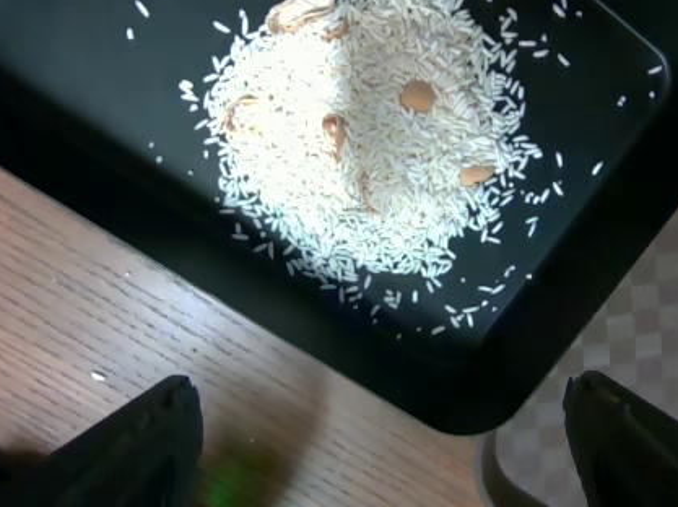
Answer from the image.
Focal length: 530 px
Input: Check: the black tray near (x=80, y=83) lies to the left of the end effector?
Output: yep
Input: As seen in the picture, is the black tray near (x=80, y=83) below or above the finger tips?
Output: above
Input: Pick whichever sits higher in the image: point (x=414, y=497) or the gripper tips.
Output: the gripper tips
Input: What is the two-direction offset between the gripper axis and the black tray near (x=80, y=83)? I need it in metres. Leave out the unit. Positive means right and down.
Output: (-0.117, -0.028)
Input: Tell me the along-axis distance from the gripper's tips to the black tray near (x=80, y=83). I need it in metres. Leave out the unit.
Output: 0.136
